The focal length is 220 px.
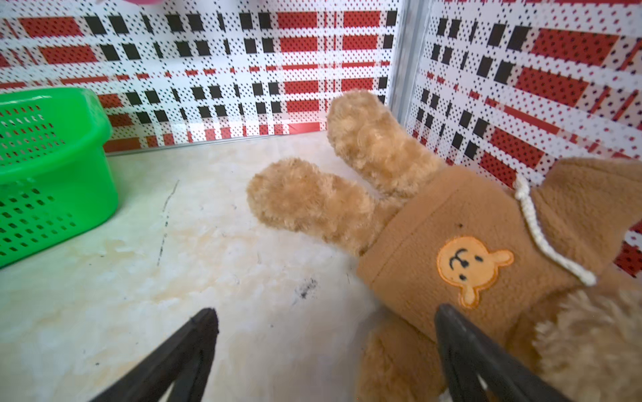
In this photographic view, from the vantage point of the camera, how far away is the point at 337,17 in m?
0.405

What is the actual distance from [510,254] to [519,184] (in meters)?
0.058

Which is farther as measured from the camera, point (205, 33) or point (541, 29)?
point (205, 33)

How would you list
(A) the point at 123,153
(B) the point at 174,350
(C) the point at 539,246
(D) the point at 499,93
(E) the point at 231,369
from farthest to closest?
(A) the point at 123,153 > (D) the point at 499,93 > (E) the point at 231,369 > (C) the point at 539,246 > (B) the point at 174,350

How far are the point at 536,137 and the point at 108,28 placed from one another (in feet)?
2.004

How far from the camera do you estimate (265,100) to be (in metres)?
0.450

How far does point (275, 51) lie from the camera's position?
411 millimetres

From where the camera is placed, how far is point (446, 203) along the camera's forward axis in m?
0.161

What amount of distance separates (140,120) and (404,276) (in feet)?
1.684

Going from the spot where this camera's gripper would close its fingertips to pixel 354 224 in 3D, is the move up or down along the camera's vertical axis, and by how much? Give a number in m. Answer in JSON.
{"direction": "up", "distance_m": 0.031}

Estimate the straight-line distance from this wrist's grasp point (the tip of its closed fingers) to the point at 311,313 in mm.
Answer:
109

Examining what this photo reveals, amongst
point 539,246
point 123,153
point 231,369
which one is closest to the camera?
point 539,246

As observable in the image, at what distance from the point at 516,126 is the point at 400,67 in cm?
25.8

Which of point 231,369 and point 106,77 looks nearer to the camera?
point 231,369

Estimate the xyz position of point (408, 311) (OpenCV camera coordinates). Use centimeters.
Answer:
(5.6, 6.8, 14.4)

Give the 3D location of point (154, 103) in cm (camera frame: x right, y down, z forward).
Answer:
(-30.8, -16.2, 41.2)

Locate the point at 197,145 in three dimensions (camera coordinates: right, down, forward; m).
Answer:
(-0.253, -0.101, 0.459)

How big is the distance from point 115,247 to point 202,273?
0.115m

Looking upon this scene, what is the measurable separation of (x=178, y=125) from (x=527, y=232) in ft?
1.733

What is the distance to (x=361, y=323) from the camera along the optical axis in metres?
0.189

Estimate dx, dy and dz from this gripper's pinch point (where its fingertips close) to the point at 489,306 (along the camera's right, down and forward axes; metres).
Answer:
(0.092, 0.005, 0.029)

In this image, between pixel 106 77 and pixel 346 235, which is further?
pixel 106 77

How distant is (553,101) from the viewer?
236 millimetres

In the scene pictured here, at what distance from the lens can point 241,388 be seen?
0.518ft

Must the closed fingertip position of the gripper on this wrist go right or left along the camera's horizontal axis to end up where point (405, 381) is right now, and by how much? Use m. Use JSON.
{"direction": "right", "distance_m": 0.048}

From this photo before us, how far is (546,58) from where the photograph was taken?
23.8cm

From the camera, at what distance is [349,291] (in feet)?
0.689
